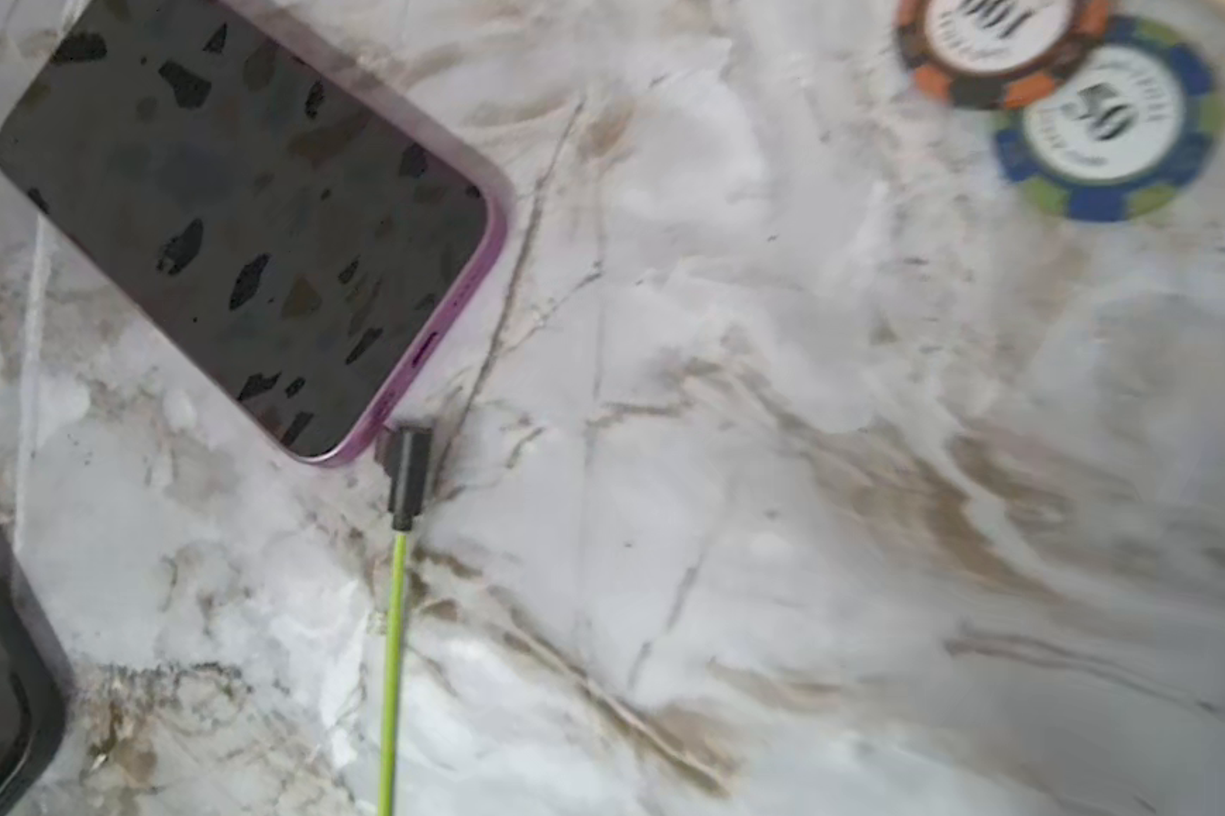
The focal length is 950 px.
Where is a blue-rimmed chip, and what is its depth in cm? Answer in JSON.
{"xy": [1105, 147], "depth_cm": 17.8}
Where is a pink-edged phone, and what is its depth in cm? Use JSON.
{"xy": [298, 229], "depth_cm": 22.2}
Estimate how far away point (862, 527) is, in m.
0.175
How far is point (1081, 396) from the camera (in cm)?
17.1
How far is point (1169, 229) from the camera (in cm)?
17.4
